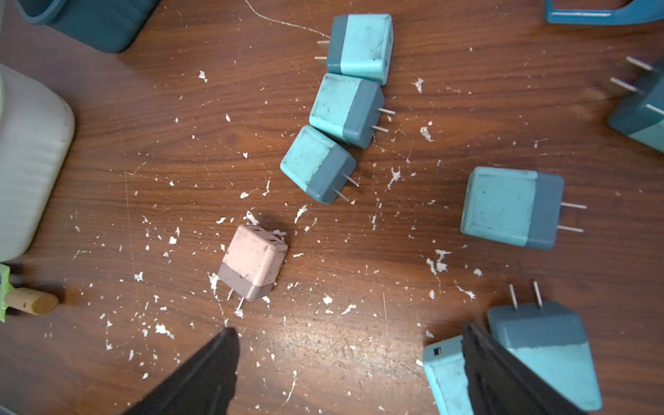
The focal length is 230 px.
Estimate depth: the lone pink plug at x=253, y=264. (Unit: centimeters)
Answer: It's about 18.4 centimeters away.
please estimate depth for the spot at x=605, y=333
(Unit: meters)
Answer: It's 0.140 meters away.
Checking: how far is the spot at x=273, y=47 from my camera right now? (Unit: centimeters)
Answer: Depth: 23.0 centimeters.
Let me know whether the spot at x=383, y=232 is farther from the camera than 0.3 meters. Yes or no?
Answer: no
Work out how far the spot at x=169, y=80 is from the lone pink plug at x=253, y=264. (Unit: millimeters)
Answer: Looks like 238 millimeters.
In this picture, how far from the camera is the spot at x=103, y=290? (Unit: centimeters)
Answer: It's roughly 27.4 centimeters from the lens.
